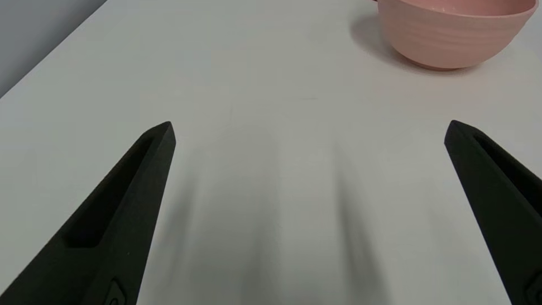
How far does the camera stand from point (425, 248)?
0.680 ft

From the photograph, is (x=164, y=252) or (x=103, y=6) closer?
(x=164, y=252)

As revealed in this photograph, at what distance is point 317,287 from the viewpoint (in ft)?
0.627

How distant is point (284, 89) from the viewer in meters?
0.335

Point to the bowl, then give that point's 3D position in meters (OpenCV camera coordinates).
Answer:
(452, 19), at (0.154, -0.113, 0.294)

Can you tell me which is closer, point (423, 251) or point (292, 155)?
point (423, 251)

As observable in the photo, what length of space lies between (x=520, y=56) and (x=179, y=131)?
0.377 m

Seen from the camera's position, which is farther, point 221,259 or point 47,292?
point 221,259

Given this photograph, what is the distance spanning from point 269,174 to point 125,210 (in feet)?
0.571

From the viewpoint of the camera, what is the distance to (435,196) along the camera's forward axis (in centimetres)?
23.7

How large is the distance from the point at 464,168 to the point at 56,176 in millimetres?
253

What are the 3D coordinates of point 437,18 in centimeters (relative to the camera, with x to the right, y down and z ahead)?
(14.3, -11.5, 30.0)

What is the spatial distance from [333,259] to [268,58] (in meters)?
0.242

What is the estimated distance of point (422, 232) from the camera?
0.215m

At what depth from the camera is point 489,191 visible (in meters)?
0.094

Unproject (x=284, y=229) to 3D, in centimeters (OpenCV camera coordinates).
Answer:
(0.8, 4.7, 21.9)

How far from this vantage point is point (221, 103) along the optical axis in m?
0.318

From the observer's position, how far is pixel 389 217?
0.224 meters
